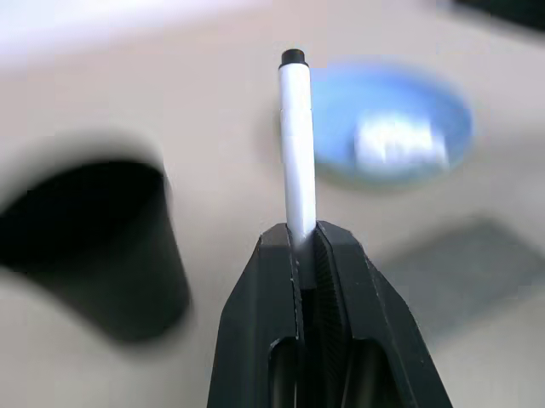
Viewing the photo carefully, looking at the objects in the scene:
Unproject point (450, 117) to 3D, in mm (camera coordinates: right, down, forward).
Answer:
(186, -90, 345)

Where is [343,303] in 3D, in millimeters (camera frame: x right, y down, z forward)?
(13, 18, 62)

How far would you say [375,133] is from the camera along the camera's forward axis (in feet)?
0.982

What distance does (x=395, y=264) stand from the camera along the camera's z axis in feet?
0.810

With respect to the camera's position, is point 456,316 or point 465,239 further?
point 465,239

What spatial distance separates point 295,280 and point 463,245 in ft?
0.791

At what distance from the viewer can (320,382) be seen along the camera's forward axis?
0.213ft

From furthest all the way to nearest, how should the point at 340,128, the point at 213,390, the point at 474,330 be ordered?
the point at 340,128
the point at 474,330
the point at 213,390

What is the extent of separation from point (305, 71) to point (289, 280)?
0.060m

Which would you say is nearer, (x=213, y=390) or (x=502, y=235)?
(x=213, y=390)

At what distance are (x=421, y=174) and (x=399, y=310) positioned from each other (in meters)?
0.253

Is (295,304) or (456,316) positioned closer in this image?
(295,304)

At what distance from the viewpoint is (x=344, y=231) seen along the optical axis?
0.278ft

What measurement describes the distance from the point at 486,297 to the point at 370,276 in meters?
0.215

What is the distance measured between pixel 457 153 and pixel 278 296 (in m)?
0.295

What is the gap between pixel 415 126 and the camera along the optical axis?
0.298 metres

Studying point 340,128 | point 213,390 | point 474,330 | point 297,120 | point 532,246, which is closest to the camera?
point 213,390

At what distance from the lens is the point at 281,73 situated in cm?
9.6

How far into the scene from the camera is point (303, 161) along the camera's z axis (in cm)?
9.3

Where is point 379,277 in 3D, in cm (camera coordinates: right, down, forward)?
(2.2, 1.5, 6.9)

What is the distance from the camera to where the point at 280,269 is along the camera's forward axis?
0.224ft

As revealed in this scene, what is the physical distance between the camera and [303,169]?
9.2cm

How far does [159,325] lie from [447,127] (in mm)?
323
